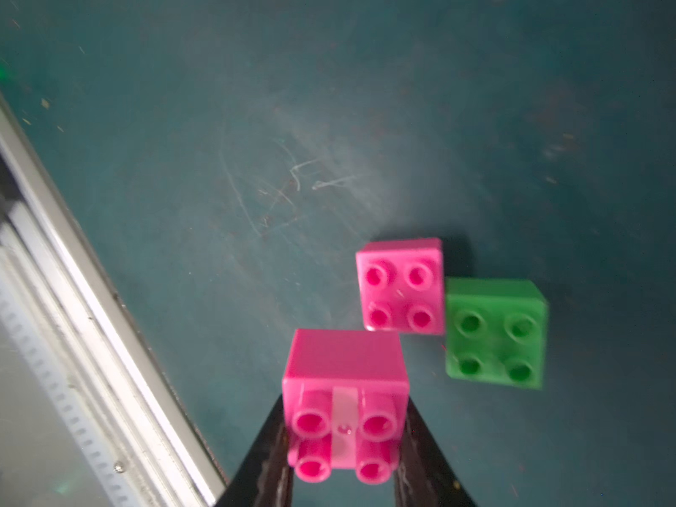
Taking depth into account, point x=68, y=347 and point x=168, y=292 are 12.8 cm apart.
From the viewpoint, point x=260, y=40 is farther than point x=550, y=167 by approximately 2.1 cm.
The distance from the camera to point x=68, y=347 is 22.5 cm.
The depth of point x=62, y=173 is 18.6 cm.
